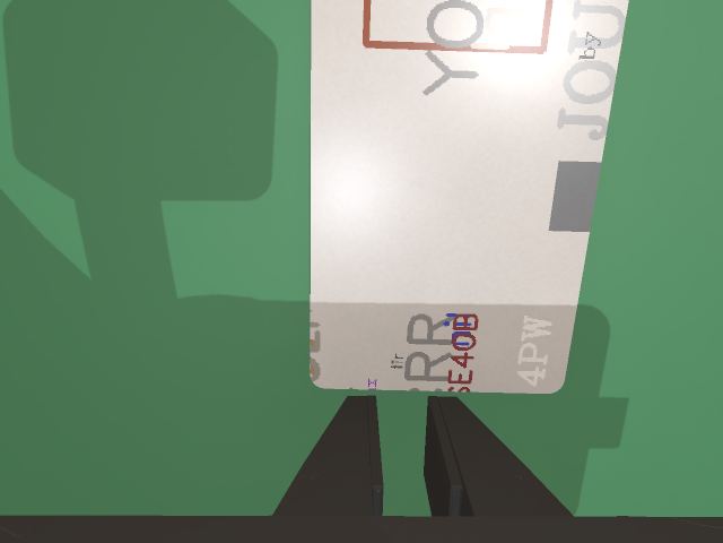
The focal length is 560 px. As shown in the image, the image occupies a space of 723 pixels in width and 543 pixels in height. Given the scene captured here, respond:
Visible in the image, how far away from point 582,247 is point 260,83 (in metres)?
0.068

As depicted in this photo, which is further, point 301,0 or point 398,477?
point 398,477

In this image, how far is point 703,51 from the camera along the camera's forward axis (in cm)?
9.9

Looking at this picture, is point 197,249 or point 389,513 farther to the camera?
point 389,513

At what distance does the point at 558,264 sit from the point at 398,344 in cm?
3.6

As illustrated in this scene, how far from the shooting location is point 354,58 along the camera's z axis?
9.8 centimetres

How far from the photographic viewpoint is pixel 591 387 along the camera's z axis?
0.121 metres

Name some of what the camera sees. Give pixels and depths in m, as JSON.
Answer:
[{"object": "card", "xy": [454, 188], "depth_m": 0.105}]

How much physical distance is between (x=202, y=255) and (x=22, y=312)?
1.56 inches

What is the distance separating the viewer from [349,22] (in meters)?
0.096

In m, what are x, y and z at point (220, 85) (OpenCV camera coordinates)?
(-0.025, -0.033, 0.100)

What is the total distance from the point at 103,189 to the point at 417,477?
3.56 inches

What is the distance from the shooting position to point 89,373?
0.118 meters

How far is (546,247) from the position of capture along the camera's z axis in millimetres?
109

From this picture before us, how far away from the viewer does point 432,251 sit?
0.359 ft

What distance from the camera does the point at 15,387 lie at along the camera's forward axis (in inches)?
4.70

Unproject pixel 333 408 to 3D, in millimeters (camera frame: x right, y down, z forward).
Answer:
(-6, 30, 122)
